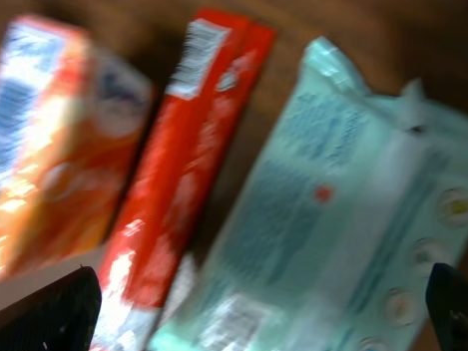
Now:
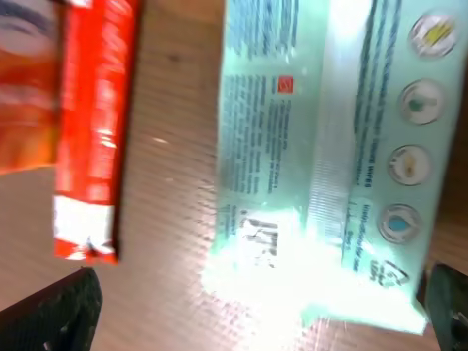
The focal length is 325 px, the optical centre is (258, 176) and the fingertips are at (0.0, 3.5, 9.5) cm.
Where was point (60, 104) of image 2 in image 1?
[132, 191]
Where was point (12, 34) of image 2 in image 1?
[114, 118]
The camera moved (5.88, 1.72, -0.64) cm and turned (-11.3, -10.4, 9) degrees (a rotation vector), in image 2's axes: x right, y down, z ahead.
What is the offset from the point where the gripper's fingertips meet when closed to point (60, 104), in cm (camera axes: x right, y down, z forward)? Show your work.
In image 1: (132, 191)
Lens distortion: small
Corrected for the turn = (132, 191) rotated by (11.3, 10.4, -9) degrees = (194, 142)
Disparity in x = 194 - 60 = 134 px
Pixels from centre = 194 - 258 = -64 px
Depth = (focal length * move right - pixels from centre * move ahead) / disparity = (325 * 5.88 - (-64) * (-0.64)) / 134 = (1911 - 40.96) / 134 = 1870.04 / 134 = 14.0 cm
Right of the camera = (x - centre x) * depth / focal length = (60 - 258) * 14.0 / 325 = -8.5 cm
Down from the camera = (y - centre y) * depth / focal length = (104 - 176) * 14.0 / 325 = -3.1 cm
Offset = (right, down, depth) - fingertips = (-8.5, -3.1, 14.0) - (0.0, 3.5, 9.5) = (-8.5, -6.6, 4.5) cm
If I closed now, would that point be between the fingertips? no
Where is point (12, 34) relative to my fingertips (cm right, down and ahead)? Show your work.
In image 1: (114, 118)
Lens distortion: small
Corrected for the turn = (114, 118) rotated by (11.3, 10.4, -9) degrees = (163, 74)
Disparity in x = 163 - 12 = 151 px
Pixels from centre = 163 - 258 = -95 px
Depth = (focal length * move right - pixels from centre * move ahead) / disparity = (325 * 5.88 - (-95) * (-0.64)) / 151 = (1911 - 60.8) / 151 = 1850.2 / 151 = 12.3 cm
Right of the camera ~ -9.4 cm
Down from the camera ~ -5.5 cm
Offset = (right, down, depth) - fingertips = (-9.4, -5.5, 12.3) - (0.0, 3.5, 9.5) = (-9.4, -9.0, 2.8) cm
If I closed now, would that point be between the fingertips? no
